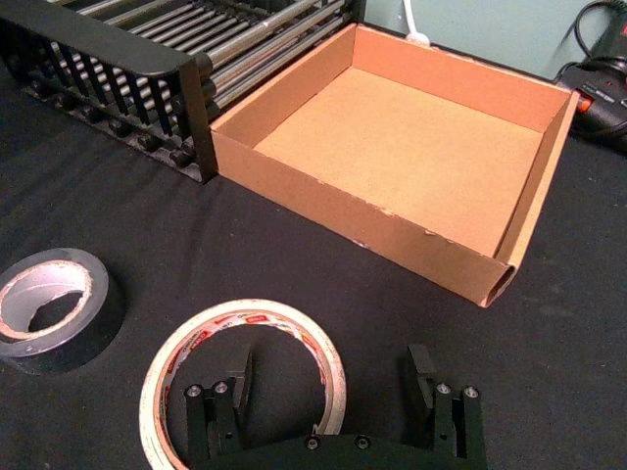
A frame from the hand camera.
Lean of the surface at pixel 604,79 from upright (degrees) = 62
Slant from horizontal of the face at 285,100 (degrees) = 89
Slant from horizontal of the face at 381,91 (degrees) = 1
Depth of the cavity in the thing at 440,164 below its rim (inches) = 1.5
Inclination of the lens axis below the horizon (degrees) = 51
